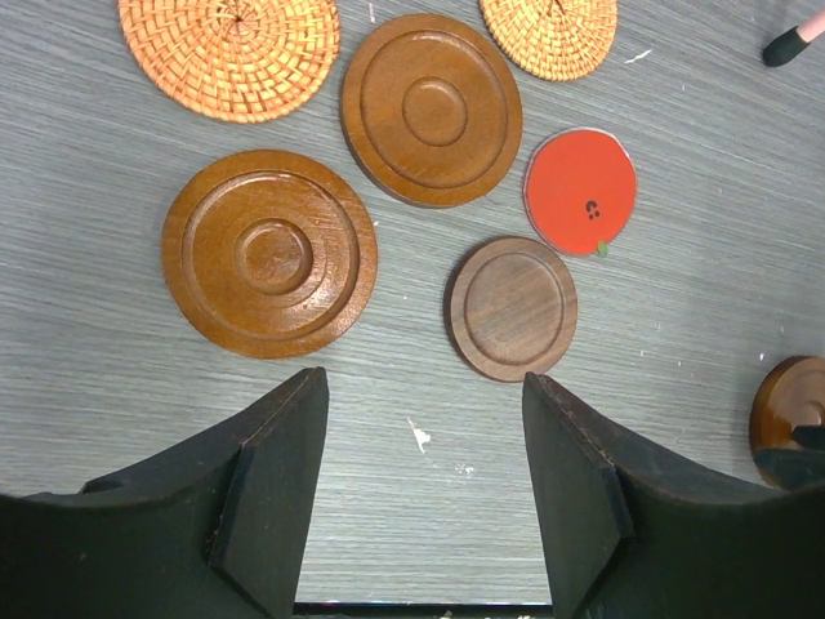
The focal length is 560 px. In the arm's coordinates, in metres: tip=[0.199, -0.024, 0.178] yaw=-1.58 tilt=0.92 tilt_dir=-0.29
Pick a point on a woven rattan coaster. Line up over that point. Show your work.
Woven rattan coaster: at (237, 57)
Where the gripper would land: (324, 344)
Gap right in the picture ≈ -0.044 m
Gap up in the picture ≈ 0.149 m
Picture right, in the arm's axes = (cos(yaw), sin(yaw)) = (cos(-1.58), sin(-1.58)) = (-0.009, -1.000)
Picture up, in the arm's axes = (-sin(yaw), cos(yaw)) = (1.000, -0.009)
Move = gap right × picture right + gap up × picture up = -0.044 × (-0.009, -1.000) + 0.149 × (1.000, -0.009) = (0.149, 0.043) m
New position = tip + move = (0.199, -0.024) + (0.149, 0.043) = (0.348, 0.019) m
Length of the move = √(0.149² + 0.043²) = 0.155 m
Lined up to begin with (within 0.02 m)? 0.155 ≥ 0.02, so no
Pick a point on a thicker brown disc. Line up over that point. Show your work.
Thicker brown disc: at (807, 396)
Where the gripper would land: (324, 344)
Gap right in the picture ≈ 0.371 m
Gap up in the picture ≈ -0.050 m
Picture right, in the arm's axes = (cos(yaw), sin(yaw)) = (cos(-1.58), sin(-1.58)) = (-0.009, -1.000)
Picture up, in the arm's axes = (-sin(yaw), cos(yaw)) = (1.000, -0.009)
Move = gap right × picture right + gap up × picture up = 0.371 × (-0.009, -1.000) + (-0.050) × (1.000, -0.009) = (-0.053, -0.371) m
New position = tip + move = (0.199, -0.024) + (-0.053, -0.371) = (0.146, -0.395) m
Length of the move = √((-0.053)² + (-0.371)²) = 0.375 m
Lined up to begin with (within 0.02 m)? 0.375 ≥ 0.02, so no
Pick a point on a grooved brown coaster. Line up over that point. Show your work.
Grooved brown coaster: at (511, 295)
Where the gripper would land: (324, 344)
Gap right in the picture ≈ 0.116 m
Gap up in the picture ≈ 0.026 m
Picture right, in the arm's axes = (cos(yaw), sin(yaw)) = (cos(-1.58), sin(-1.58)) = (-0.009, -1.000)
Picture up, in the arm's axes = (-sin(yaw), cos(yaw)) = (1.000, -0.009)
Move = gap right × picture right + gap up × picture up = 0.116 × (-0.009, -1.000) + 0.026 × (1.000, -0.009) = (0.025, -0.116) m
New position = tip + move = (0.199, -0.024) + (0.025, -0.116) = (0.224, -0.140) m
Length of the move = √(0.025² + (-0.116)²) = 0.119 m
Lined up to begin with (within 0.02 m)? 0.119 ≥ 0.02, so no
